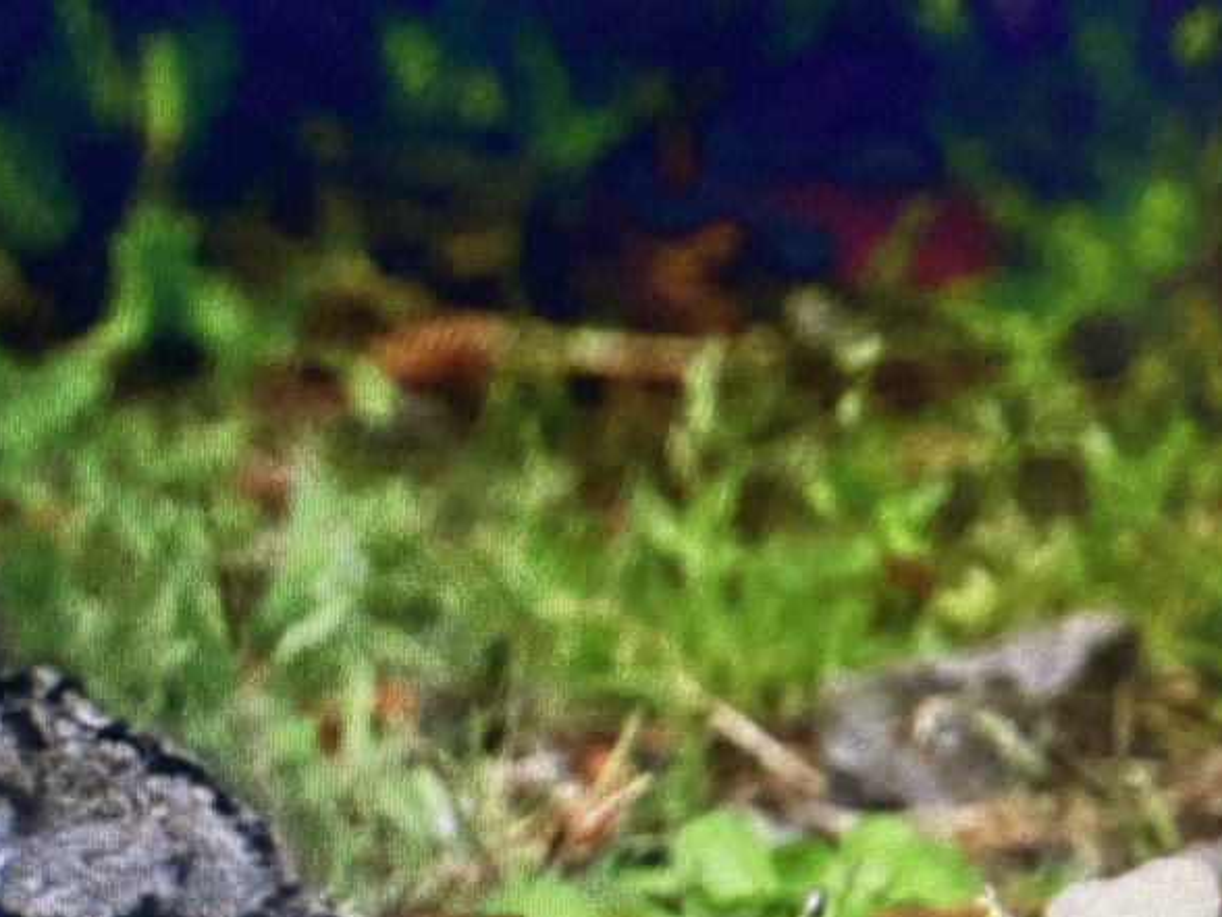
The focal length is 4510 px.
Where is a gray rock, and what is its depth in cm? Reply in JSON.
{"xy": [973, 714], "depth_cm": 41.7}
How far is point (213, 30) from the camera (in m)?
0.436
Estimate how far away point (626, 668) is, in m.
0.429
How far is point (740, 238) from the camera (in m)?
0.473
